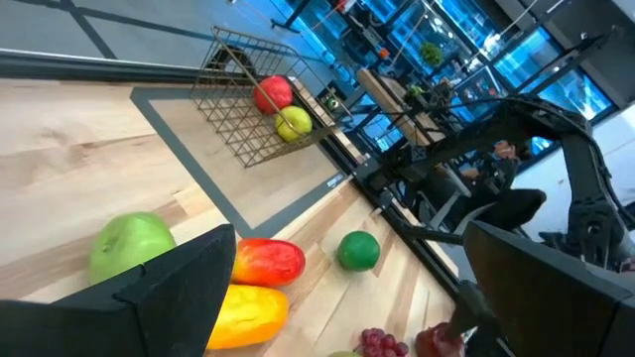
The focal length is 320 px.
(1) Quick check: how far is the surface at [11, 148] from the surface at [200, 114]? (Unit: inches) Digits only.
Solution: 10.7
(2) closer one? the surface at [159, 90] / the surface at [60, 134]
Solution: surface at [60, 134]
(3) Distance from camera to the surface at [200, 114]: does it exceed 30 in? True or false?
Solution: false
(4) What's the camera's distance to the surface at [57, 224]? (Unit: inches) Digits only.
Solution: 11.4
